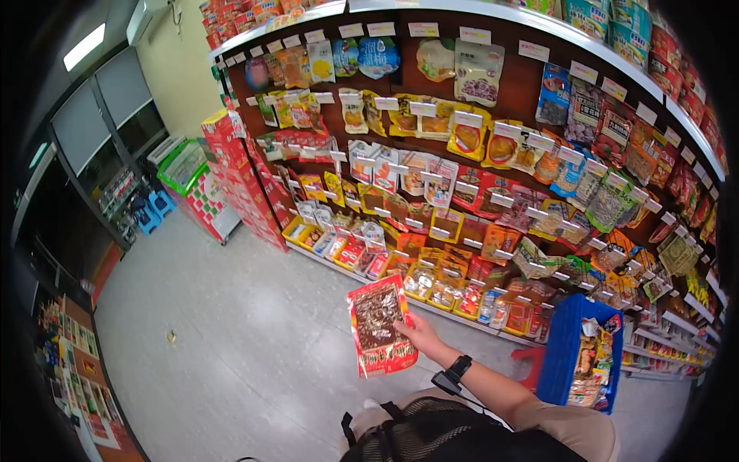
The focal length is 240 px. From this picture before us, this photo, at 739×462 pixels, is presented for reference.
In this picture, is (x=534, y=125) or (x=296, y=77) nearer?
(x=534, y=125)

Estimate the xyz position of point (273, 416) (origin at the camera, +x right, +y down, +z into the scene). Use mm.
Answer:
(-721, 1292, 1218)

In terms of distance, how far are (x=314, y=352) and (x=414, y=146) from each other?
1.49 metres

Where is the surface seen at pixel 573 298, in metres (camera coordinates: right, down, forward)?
(1.030, 0.324, 0.868)

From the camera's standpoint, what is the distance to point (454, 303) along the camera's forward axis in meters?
1.45

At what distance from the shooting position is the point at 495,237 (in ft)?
3.52

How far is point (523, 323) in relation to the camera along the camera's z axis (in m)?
1.29

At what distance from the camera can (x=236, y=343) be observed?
5.220ft

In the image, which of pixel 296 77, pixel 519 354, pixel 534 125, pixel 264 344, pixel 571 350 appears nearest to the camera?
pixel 534 125

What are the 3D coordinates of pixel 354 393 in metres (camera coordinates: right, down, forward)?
(-0.129, 1.030, 1.304)

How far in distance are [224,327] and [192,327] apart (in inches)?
17.45

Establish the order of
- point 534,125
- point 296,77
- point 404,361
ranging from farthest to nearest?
point 296,77, point 534,125, point 404,361

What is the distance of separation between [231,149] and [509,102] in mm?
1467

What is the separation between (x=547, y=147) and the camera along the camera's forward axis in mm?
516

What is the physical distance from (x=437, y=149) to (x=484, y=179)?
0.805ft

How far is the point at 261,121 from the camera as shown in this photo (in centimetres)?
133.2

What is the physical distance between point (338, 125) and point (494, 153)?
2.466 feet

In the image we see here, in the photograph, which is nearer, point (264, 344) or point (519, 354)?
point (519, 354)

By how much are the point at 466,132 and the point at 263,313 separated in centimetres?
187.6

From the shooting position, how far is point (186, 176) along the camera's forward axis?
191.1 cm

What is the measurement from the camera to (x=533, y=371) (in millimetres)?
1097

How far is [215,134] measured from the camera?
3.609 ft

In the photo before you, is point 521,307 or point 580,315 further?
point 521,307
